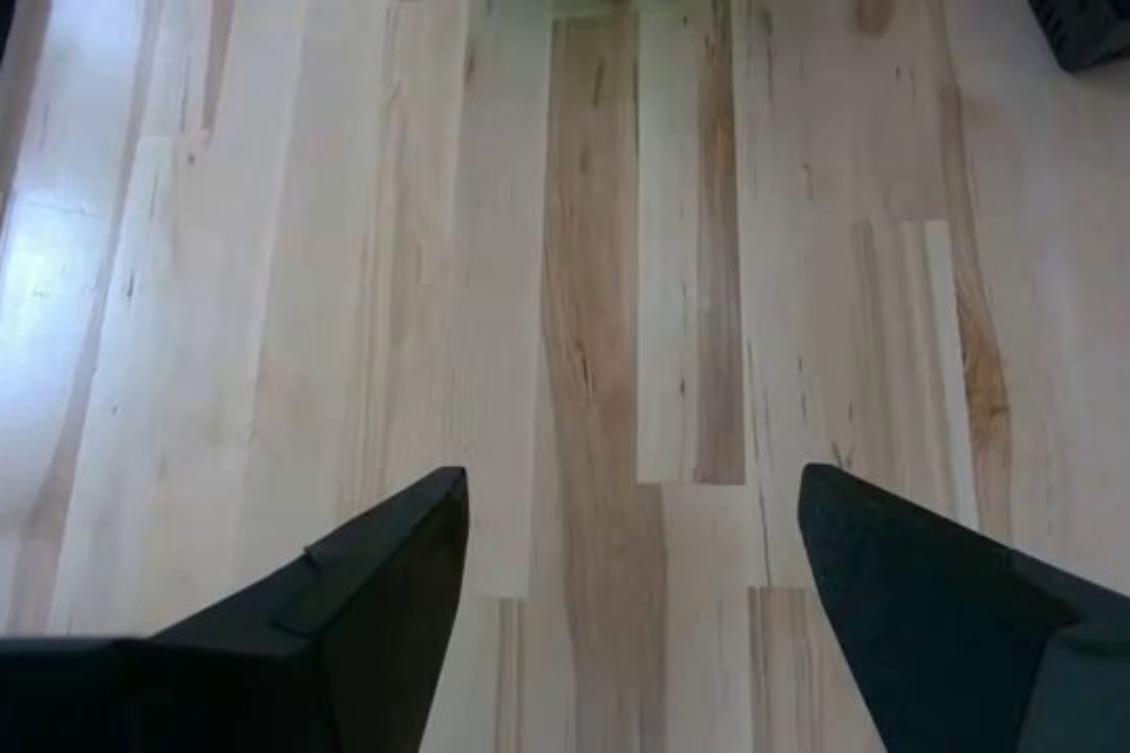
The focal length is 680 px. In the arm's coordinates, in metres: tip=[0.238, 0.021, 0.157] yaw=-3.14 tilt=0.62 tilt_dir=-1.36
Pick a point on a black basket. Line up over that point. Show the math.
Black basket: pixel (1101, 30)
Spot straight below the gripper: (672, 536)
Offset right in the picture ≈ 0.175 m
Offset up in the picture ≈ 0.192 m
Picture right, in the arm's axes = (cos(yaw), sin(yaw)) = (cos(-3.14), sin(-3.14)) = (-1.000, -0.002)
Picture up, in the arm's axes = (-sin(yaw), cos(yaw)) = (0.002, -1.000)
Move = offset right × picture right + offset up × picture up = 0.175 × (-1.000, -0.002) + 0.192 × (0.002, -1.000) = (-0.175, -0.192) m
Target = tip + move = (0.238, 0.021) + (-0.175, -0.192) = (0.063, -0.171) m
Length of the move = √((-0.175)² + (-0.192)²) = 0.260 m
Already lined up (within 0.02 m)? 0.260 ≥ 0.02, so no
